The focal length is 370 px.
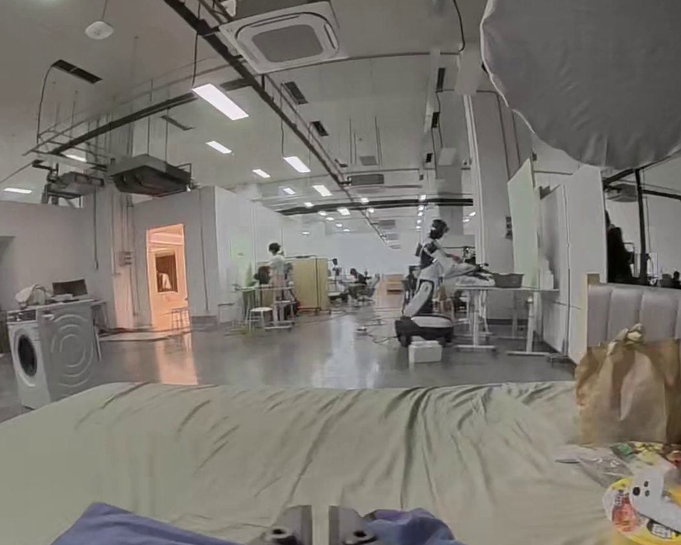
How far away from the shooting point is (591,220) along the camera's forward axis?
252.9cm

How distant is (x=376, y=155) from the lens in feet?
26.699

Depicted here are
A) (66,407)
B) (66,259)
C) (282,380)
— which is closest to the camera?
(66,407)

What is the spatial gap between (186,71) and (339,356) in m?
5.737

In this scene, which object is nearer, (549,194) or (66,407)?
(66,407)

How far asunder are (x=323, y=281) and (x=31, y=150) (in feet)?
21.415

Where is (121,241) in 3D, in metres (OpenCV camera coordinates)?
(-4.691, -0.858, 7.146)

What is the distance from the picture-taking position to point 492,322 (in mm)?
5340

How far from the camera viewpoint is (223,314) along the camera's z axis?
7.107 m

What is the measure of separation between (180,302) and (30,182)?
14.397 ft

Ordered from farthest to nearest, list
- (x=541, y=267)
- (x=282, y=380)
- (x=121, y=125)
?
(x=121, y=125) → (x=541, y=267) → (x=282, y=380)

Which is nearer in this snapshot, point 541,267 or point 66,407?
point 66,407

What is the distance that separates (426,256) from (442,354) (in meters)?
1.236

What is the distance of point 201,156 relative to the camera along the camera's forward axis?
303.88 inches

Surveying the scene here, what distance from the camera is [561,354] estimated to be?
3.291 meters

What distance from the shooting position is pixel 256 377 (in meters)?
3.377

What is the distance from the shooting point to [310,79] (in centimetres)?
697.9

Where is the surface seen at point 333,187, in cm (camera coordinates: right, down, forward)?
(-13.7, -186.2, 803.2)

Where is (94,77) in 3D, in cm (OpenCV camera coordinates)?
(-440.3, -392.5, 541.2)

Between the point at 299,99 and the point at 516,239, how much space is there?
5601 millimetres

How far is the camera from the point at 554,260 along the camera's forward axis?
3.585 m

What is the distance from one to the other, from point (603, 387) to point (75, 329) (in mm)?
3181
